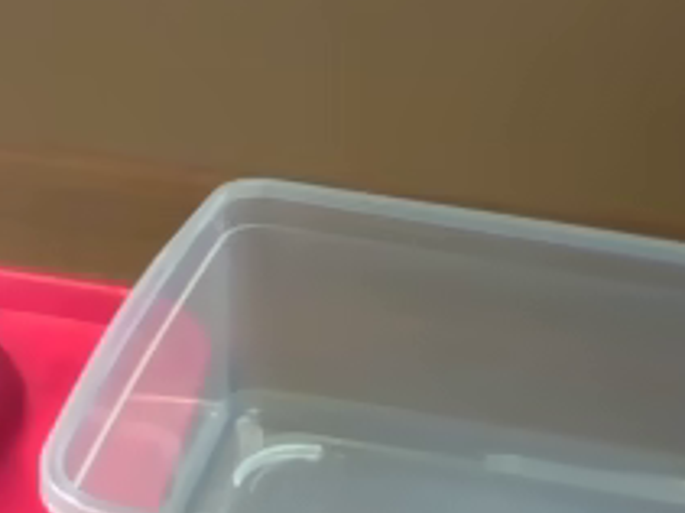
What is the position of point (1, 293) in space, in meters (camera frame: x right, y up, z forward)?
(-0.153, -0.017, 0.462)

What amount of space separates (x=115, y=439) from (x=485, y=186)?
0.375 meters

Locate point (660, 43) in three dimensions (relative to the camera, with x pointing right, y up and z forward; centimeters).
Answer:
(16.3, 11.0, 55.2)

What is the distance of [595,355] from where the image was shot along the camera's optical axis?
375 mm

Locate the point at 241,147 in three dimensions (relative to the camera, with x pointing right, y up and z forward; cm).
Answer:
(-6.0, 6.4, 61.1)

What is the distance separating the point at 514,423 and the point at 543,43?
0.794ft

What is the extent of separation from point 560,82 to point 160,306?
33.7 centimetres

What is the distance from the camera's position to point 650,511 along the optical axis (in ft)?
1.282

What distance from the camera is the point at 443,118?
1.927ft

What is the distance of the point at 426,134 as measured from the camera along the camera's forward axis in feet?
1.946

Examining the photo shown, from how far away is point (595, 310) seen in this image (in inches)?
14.38

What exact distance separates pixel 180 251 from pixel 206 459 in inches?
3.76

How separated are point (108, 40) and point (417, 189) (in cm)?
19.6

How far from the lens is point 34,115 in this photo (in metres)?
0.617

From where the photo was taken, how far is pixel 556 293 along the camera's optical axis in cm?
36.4

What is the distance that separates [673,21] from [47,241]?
339mm

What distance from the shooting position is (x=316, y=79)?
1.925 ft

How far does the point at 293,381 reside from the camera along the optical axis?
40.3cm
